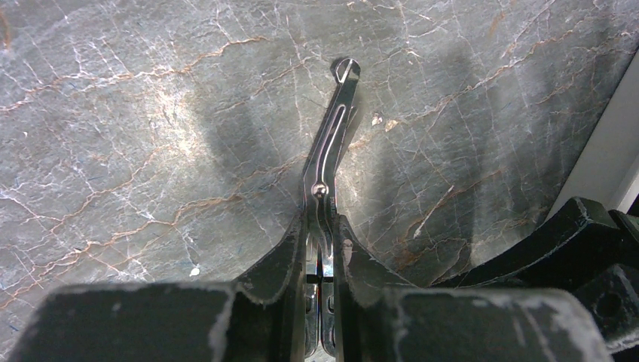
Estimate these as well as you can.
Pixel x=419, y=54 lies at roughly 13.9 centimeters from the camera.
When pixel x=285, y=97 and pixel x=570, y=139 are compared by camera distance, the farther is pixel x=570, y=139.
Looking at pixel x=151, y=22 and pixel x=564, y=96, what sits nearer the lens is pixel x=151, y=22.
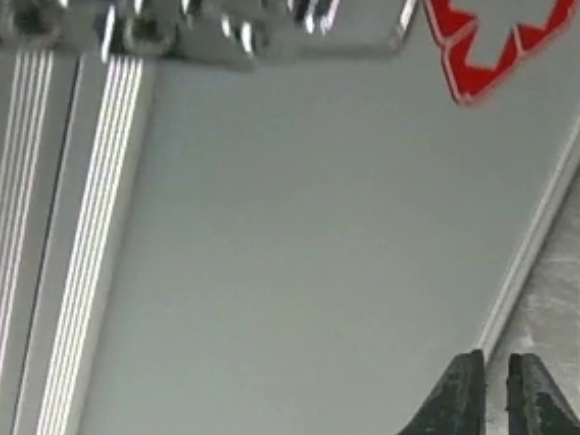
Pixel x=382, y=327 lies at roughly 17.3 centimeters from the camera.
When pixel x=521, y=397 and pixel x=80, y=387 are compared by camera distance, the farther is pixel x=80, y=387.
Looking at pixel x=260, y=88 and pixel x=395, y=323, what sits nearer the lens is pixel x=260, y=88.
